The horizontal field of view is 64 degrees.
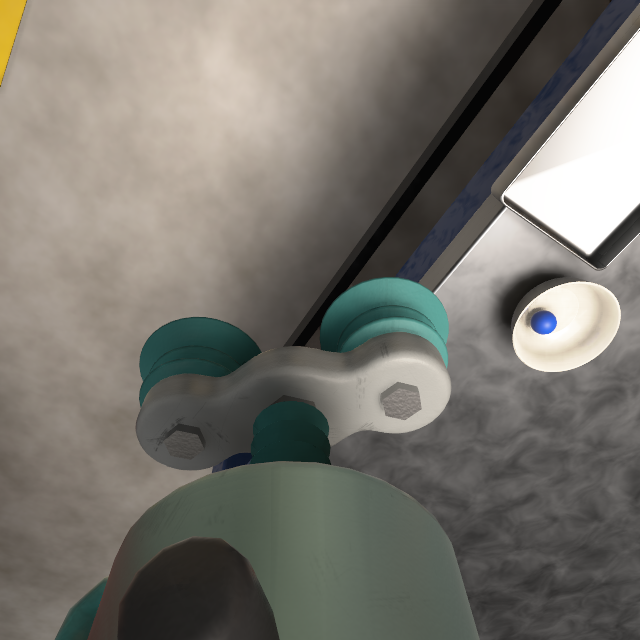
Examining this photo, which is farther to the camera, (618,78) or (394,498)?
(618,78)

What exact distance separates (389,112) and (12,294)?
48.10 inches

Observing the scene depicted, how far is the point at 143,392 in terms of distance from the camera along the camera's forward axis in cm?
12.1

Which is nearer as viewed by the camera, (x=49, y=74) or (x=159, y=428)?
(x=159, y=428)

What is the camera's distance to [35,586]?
2302 mm

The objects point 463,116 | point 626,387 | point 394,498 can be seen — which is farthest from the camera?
point 463,116

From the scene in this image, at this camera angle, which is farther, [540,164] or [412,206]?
[412,206]

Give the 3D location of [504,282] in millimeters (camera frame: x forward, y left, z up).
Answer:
(620, -222, 45)

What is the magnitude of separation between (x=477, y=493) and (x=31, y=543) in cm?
208.4

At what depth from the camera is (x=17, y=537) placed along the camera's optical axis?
6.980 ft

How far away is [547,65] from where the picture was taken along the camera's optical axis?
1284mm

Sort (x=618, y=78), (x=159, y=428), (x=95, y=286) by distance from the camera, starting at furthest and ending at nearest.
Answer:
(x=95, y=286)
(x=618, y=78)
(x=159, y=428)

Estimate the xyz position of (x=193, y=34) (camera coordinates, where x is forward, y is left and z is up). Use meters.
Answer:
(1.222, 0.300, 0.678)

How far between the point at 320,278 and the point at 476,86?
0.68 metres

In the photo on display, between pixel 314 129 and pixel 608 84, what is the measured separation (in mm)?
926

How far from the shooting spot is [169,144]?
4.424 ft

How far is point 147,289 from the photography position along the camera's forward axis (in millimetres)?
1563

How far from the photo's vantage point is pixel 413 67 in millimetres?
1275

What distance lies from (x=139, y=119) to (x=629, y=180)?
3.795ft

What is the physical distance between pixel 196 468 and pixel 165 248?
4.795 feet

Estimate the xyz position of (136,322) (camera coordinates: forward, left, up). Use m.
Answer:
(1.621, 0.578, -0.008)

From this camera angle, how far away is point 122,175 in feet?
4.54

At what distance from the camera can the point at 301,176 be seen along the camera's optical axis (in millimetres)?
1404
